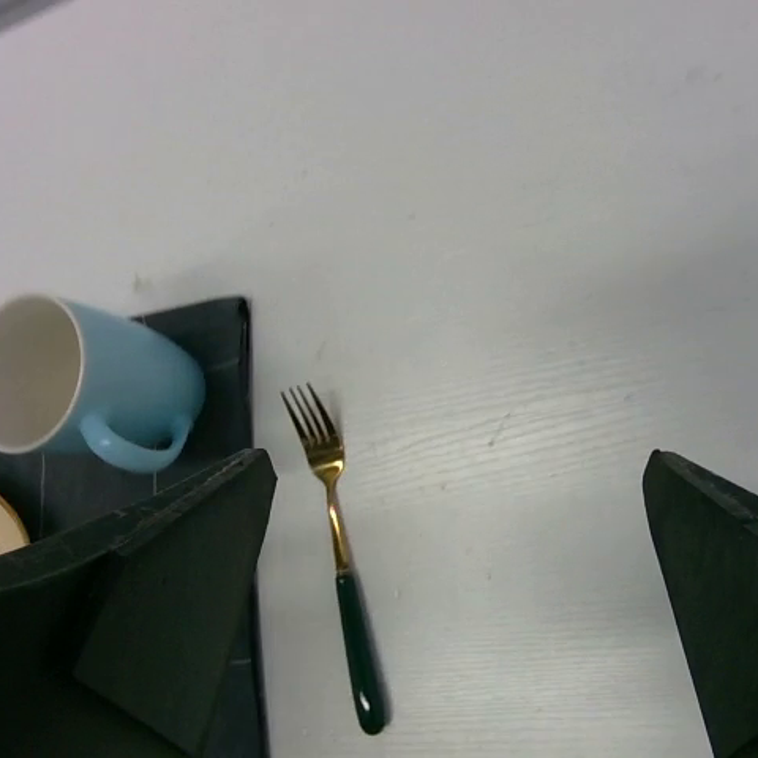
[request] In this photo, which way should my eyes move to go from the fork @ (313, 425) to the mug @ (89, 382), left or right?
[reply] Left.
[request] If I exchange the positions of the fork @ (313, 425) and the mug @ (89, 382), which way does the fork @ (313, 425) travel in this photo, right or left?
[reply] Left.
